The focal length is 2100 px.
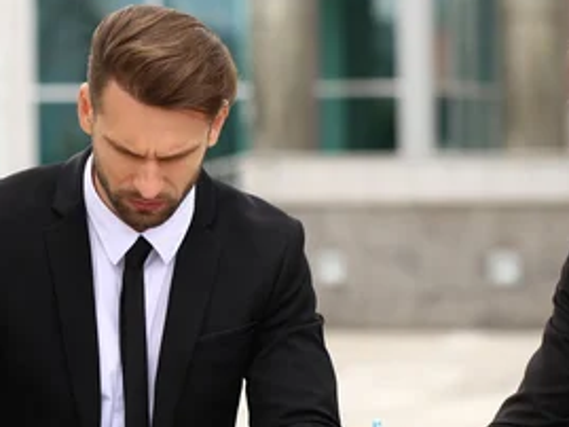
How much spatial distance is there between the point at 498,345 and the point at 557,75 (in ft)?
32.5

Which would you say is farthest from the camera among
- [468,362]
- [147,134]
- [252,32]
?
[252,32]

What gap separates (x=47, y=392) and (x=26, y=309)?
0.17 metres

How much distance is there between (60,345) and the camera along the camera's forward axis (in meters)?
4.24

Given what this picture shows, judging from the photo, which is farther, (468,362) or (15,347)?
(468,362)

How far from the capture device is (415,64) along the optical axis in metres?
27.9

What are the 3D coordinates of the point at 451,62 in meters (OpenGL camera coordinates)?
(2.24, 2.03, -28.46)

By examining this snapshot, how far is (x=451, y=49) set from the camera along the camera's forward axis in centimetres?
2830

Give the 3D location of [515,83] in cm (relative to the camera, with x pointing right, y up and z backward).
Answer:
(292, 165, -2683)

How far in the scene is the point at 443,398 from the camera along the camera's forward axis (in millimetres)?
13382

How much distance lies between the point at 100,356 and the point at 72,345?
63mm

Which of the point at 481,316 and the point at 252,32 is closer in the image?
the point at 481,316

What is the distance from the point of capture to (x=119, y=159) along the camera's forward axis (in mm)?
4059

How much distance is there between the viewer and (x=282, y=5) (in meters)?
24.1

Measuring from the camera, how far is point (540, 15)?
25703mm

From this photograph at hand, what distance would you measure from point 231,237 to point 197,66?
47cm

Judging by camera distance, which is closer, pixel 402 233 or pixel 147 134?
pixel 147 134

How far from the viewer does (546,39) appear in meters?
25.9

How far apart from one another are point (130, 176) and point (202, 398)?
0.51 metres

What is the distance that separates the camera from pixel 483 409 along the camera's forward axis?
42.0 ft

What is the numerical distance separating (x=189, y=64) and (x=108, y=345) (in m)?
0.63

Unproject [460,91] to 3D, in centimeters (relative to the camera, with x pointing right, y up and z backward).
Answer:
(237, 164, -2863)

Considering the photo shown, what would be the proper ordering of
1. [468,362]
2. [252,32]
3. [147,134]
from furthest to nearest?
[252,32], [468,362], [147,134]
